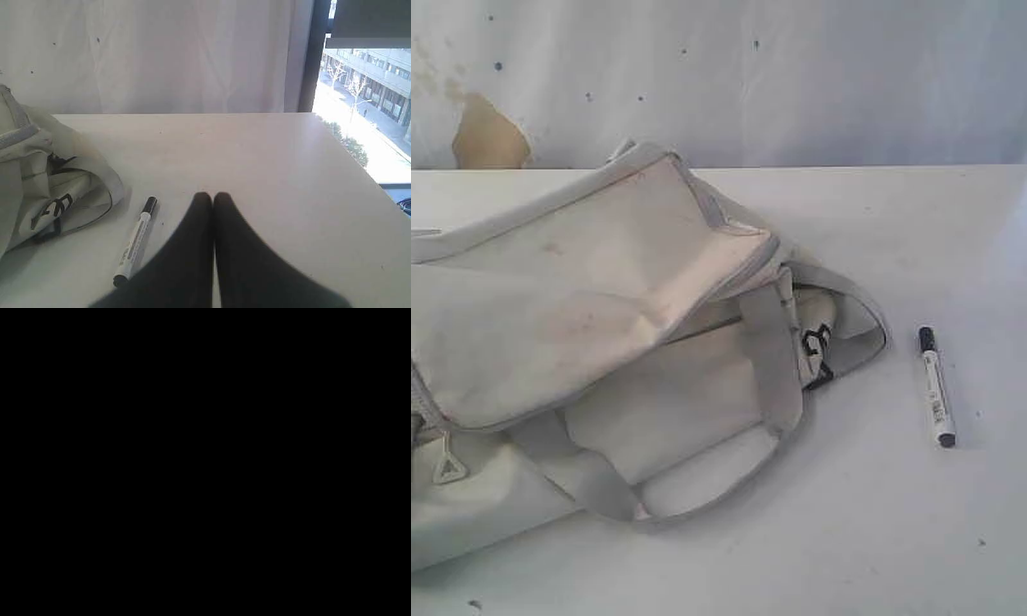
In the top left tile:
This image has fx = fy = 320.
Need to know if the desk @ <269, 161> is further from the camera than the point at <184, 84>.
No.
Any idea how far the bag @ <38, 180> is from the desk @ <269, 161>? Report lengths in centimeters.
36.1 centimeters
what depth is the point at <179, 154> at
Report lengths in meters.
That's 0.580 meters.
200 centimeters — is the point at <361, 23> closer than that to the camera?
Yes.
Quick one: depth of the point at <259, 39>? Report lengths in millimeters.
The depth is 753 millimeters.
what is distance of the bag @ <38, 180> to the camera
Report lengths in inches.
Maybe 16.3 inches.
